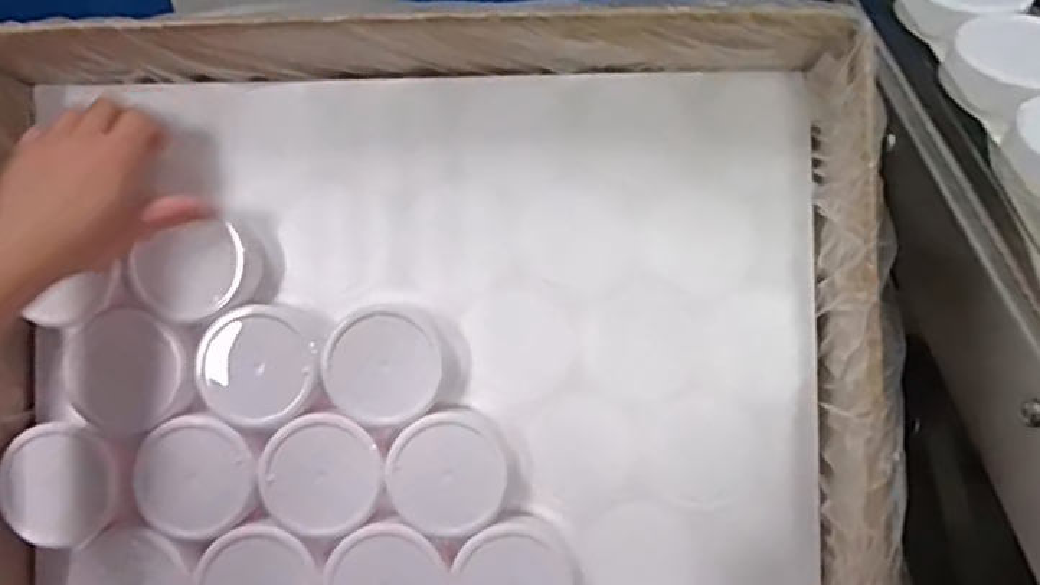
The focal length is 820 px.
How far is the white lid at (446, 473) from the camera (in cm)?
52.2
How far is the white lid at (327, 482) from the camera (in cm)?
51.3
